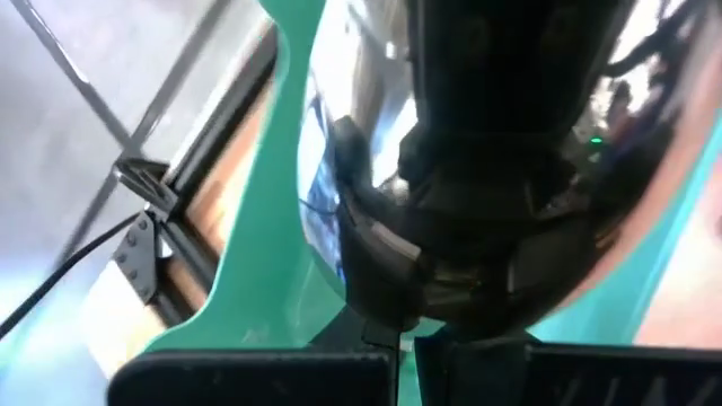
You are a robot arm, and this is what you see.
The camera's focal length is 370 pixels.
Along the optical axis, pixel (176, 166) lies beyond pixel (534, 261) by 9.6 in.
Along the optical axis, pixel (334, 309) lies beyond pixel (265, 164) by 1.9 in.
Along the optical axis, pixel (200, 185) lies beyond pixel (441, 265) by 9.6 in.
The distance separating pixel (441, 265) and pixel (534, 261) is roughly 0.7 in.
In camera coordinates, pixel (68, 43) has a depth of 71.6 in.
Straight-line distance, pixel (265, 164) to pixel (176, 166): 5.6 in.
